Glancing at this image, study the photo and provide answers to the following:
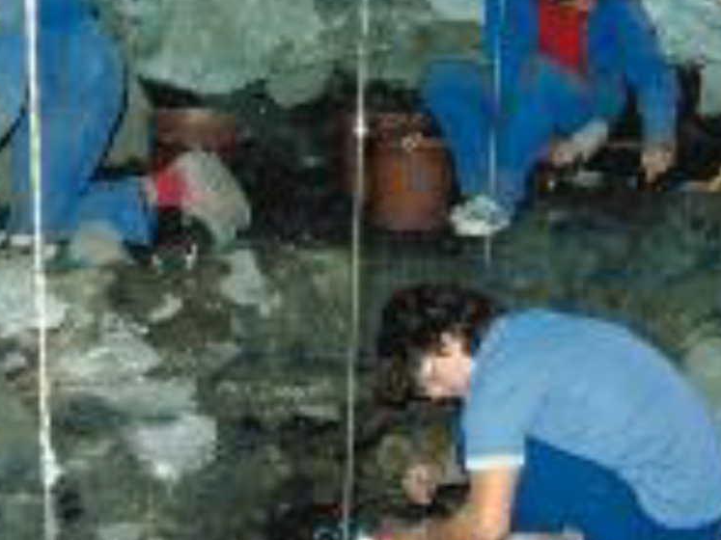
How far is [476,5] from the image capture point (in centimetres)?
1005

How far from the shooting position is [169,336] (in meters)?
7.09

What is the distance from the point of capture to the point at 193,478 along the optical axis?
6113 mm

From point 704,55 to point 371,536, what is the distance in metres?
4.91

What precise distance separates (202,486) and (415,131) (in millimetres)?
2725

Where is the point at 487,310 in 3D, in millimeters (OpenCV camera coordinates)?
(348, 110, 4649)

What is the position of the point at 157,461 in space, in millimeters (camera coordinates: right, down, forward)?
(-749, 709, 6184)

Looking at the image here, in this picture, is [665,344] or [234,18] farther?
[234,18]

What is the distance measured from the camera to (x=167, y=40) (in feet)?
32.5

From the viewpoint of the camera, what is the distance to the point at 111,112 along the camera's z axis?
778cm

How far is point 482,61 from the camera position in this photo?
8563mm

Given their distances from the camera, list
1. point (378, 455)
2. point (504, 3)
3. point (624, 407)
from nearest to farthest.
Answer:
point (624, 407)
point (378, 455)
point (504, 3)

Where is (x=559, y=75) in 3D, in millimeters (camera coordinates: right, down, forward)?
(951, -934, 8158)

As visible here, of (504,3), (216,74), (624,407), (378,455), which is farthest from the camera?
(216,74)

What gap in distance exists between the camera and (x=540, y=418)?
4.82 metres

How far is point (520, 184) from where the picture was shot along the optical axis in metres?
8.27

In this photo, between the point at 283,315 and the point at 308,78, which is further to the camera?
the point at 308,78

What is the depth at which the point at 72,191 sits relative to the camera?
25.2 feet

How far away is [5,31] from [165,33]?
114 inches

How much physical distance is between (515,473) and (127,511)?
179 centimetres

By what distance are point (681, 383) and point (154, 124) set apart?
430 centimetres

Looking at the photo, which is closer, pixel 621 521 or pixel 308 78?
pixel 621 521

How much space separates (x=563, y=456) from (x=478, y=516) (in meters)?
0.37
